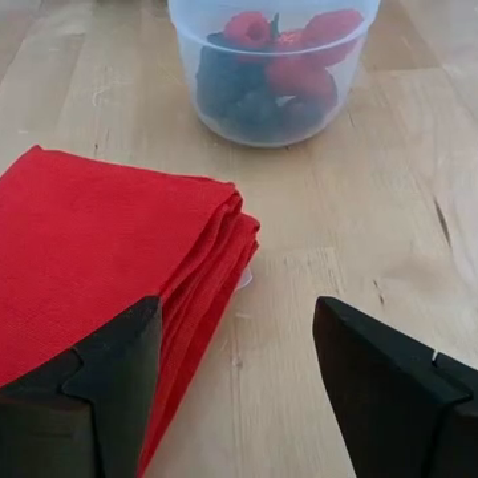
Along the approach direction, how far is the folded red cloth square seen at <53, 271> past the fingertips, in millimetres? Approximately 38 mm.
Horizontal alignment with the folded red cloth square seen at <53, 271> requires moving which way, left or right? From what I can see, left.
